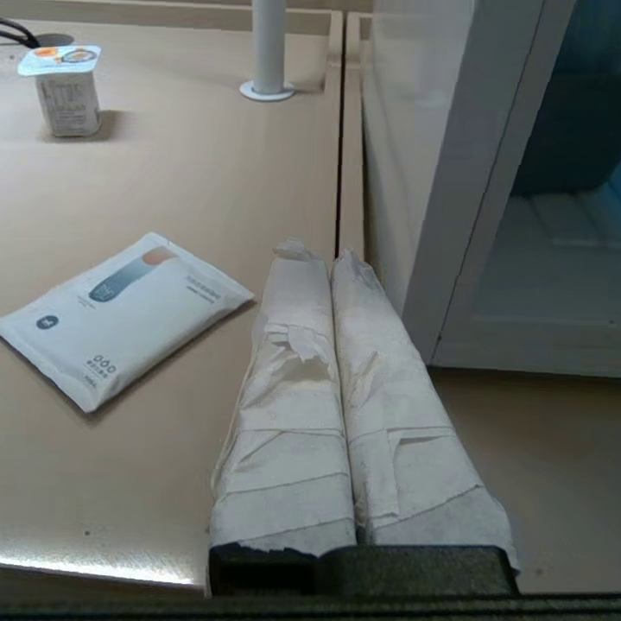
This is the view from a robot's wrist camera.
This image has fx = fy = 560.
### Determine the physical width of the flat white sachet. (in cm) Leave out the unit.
12.1

